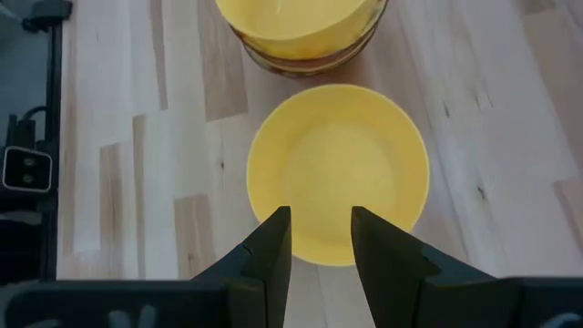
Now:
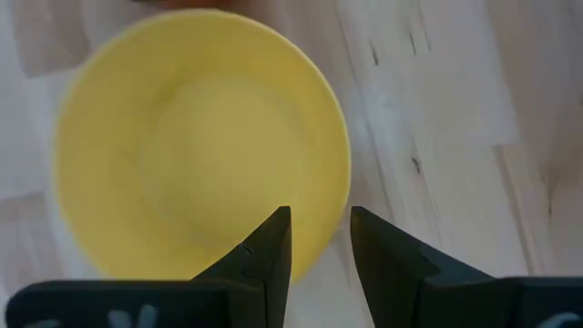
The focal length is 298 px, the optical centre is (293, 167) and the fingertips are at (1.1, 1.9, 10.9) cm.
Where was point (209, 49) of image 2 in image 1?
[338, 107]
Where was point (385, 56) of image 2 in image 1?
[455, 111]
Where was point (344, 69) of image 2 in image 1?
[423, 121]
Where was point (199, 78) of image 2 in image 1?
[326, 124]
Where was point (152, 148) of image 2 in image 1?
[291, 166]
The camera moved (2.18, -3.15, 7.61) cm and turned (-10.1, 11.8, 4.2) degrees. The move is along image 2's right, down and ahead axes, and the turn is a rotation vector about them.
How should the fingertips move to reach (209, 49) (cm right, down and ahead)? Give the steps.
Match in image 1: (338, 107)
Lens distortion: small
Corrected for the turn = (338, 107) rotated by (10.1, -11.8, -4.2) degrees = (270, 49)
Shift in x = 270 - 209 = 61 px
Pixels from centre = 270 - 293 = -23 px
Depth = (focal length · move right - pixels from centre · move ahead) / shift = (298 · 2.18 - (-23) · 7.61) / 61 = (649.64 - (-175.03)) / 61 = 824.67 / 61 = 13.5 cm
Right of the camera = (x - centre x) · depth / focal length = (209 - 293) · 13.5 / 298 = -3.8 cm
Down from the camera = (y - centre y) · depth / focal length = (49 - 167) · 13.5 / 298 = -5.3 cm
From the fingertips = (right, down, depth) - fingertips = (-3.8, -5.3, 13.5) - (1.1, 1.9, 10.9) = (-4.9, -7.2, 2.6) cm
If I closed now, would that point be between the fingertips? no
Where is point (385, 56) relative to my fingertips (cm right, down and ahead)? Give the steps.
Match in image 1: (455, 111)
Lens distortion: small
Corrected for the turn = (455, 111) rotated by (10.1, -11.8, -4.2) degrees = (382, 52)
Shift in y = 52 - 56 = -4 px, too small to triangulate
Estimated depth ≈ 19.5 cm
Right of the camera = (x - centre x) · depth / focal length = (385 - 293) · 19.5 / 298 = 6.0 cm
Down from the camera = (y - centre y) · depth / focal length = (56 - 167) · 19.5 / 298 = -7.3 cm
From the fingertips = (right, down, depth) - fingertips = (6.0, -7.3, 19.5) - (1.1, 1.9, 10.9) = (4.9, -9.2, 8.6) cm
If I closed now, would that point be between the fingertips? no
